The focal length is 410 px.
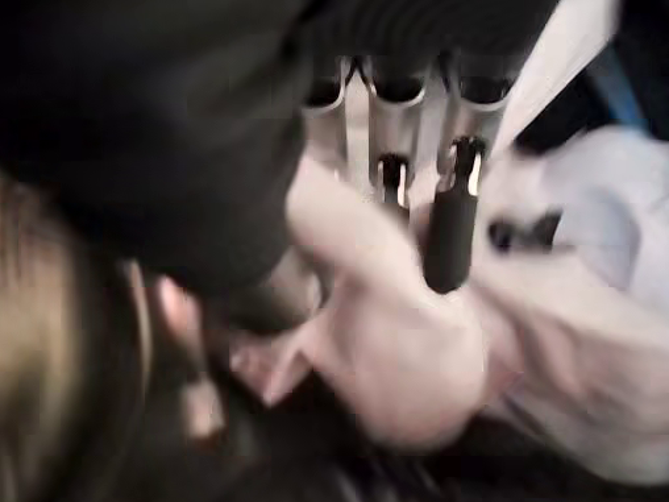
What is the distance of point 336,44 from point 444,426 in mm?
89

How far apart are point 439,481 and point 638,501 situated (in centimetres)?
6.3

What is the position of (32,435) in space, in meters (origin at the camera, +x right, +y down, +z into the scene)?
(-0.080, 0.049, 0.106)

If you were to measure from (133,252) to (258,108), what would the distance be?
3.1 cm

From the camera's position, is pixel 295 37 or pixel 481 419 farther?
pixel 481 419

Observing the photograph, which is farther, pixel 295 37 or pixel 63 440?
pixel 63 440

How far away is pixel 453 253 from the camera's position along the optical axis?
98mm

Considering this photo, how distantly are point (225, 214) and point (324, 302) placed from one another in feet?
0.131

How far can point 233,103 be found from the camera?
5.3 centimetres

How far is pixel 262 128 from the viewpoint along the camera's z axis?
0.193 feet

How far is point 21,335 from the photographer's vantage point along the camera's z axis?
0.368 ft

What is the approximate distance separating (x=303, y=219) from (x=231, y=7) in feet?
0.137

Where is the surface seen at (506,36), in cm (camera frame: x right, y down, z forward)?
(2.5, -3.1, 6.4)

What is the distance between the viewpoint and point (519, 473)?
0.447 feet

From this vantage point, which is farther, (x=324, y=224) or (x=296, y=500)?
(x=296, y=500)

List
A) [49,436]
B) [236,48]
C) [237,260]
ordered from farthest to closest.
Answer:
1. [49,436]
2. [237,260]
3. [236,48]

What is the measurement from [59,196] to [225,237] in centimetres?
2.3

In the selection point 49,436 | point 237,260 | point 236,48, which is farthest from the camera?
point 49,436

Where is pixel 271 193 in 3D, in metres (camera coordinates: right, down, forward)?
(-0.010, -0.009, 0.067)

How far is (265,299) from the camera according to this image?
0.268 feet

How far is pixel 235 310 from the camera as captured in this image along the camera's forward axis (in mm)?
82

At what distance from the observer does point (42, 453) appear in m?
0.106

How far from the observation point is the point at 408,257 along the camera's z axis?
0.094 meters
